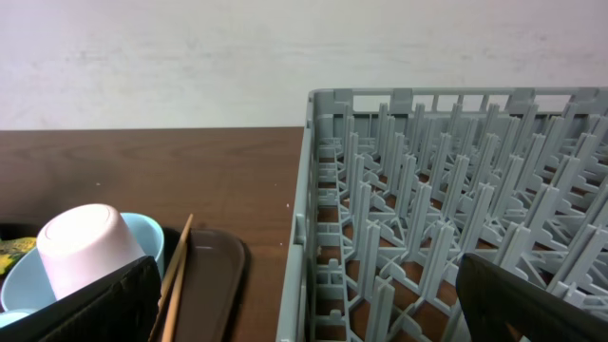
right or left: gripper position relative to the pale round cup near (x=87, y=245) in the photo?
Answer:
Right.
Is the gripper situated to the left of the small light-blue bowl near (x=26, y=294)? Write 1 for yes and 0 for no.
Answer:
0
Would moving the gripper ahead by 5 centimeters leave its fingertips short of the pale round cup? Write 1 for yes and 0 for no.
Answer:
1
